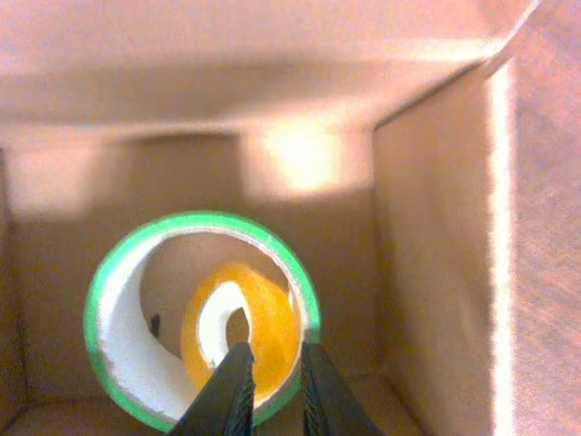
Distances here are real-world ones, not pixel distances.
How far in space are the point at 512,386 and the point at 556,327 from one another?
4.1cm

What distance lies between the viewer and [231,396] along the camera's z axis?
0.217 ft

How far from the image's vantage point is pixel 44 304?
0.19 m

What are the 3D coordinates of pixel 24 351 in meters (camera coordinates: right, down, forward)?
(-0.134, 0.067, 0.192)

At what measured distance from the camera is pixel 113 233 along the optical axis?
19.4 cm

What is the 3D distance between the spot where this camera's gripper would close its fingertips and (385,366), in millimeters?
133

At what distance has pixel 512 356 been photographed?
0.22 m

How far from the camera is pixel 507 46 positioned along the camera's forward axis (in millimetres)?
208

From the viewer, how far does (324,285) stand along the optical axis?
8.12 inches

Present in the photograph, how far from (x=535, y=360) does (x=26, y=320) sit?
0.27 metres

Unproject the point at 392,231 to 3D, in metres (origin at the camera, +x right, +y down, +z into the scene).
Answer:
(0.048, 0.007, 0.188)

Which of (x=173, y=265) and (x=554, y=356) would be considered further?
(x=554, y=356)

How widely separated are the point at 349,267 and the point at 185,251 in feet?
0.28

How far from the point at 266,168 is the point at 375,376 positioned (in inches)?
4.89

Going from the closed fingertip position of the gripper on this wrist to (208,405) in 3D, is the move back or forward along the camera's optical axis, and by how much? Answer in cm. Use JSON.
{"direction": "back", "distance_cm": 3.2}

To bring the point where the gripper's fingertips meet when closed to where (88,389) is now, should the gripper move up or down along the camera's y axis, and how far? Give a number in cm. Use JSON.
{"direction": "down", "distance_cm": 5.3}

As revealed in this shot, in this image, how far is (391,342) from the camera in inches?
7.94

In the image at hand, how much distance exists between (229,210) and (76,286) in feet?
0.28

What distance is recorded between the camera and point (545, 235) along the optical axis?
0.22m

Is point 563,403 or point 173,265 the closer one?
point 173,265

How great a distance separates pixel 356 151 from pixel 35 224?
0.17m

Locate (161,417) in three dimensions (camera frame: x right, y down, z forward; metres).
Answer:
(-0.050, 0.078, 0.151)

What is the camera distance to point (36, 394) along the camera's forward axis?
194mm

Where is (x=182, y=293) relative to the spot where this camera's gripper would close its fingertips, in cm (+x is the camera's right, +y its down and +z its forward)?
(-5.2, 0.4, 10.3)
